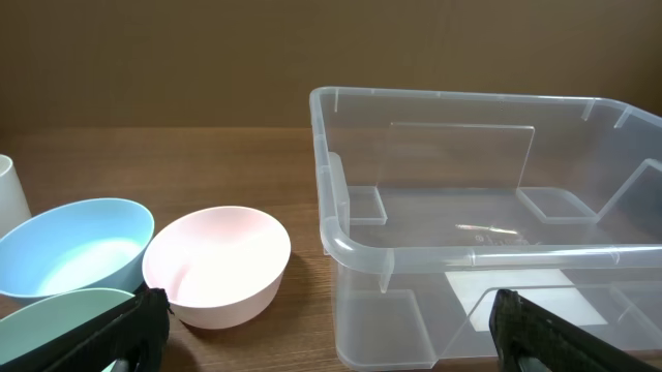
After spinning the image half a turn, is the light blue bowl near <74, 248> on the right-hand side? yes
If the pink bowl near <217, 254> were nudged away from the picture's centre line, which way would it travel, right or left? left
